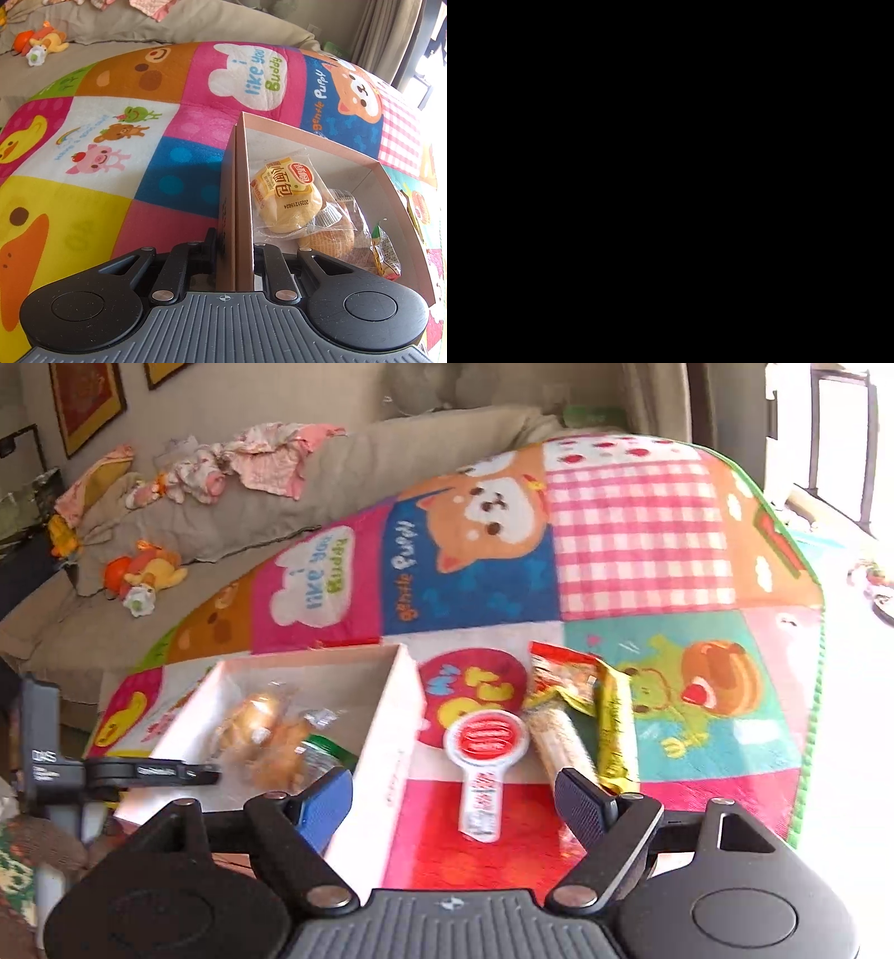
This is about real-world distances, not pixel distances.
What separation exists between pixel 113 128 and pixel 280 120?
0.828 ft

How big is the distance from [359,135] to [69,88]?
1.812ft

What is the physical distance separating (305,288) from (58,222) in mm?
183

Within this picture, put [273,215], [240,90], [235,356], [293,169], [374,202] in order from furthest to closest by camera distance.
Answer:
[240,90], [374,202], [293,169], [273,215], [235,356]

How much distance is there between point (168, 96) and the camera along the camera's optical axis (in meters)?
0.295

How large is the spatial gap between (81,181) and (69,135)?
0.414 ft

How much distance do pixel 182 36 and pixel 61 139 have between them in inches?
32.35

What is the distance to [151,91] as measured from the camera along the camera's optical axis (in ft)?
0.946

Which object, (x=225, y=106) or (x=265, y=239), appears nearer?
(x=265, y=239)

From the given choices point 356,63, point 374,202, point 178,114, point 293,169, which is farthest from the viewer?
point 356,63

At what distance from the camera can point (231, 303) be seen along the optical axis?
0.057m

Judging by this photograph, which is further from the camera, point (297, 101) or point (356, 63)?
point (356, 63)

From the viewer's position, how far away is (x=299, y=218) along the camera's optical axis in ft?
0.477

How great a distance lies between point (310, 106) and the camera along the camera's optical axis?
1.053ft

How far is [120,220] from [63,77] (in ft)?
1.213

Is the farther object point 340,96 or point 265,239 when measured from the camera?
point 340,96

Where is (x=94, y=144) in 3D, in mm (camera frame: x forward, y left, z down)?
(209, 154, -47)

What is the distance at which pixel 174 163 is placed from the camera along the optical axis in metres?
0.208

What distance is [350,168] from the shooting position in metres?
0.206

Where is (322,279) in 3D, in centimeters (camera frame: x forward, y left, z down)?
(6.3, -3.5, 3.4)

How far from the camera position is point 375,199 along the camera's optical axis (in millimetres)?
201

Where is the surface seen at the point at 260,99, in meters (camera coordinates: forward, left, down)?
(0.313, -0.057, -0.137)

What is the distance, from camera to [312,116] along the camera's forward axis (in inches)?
12.74
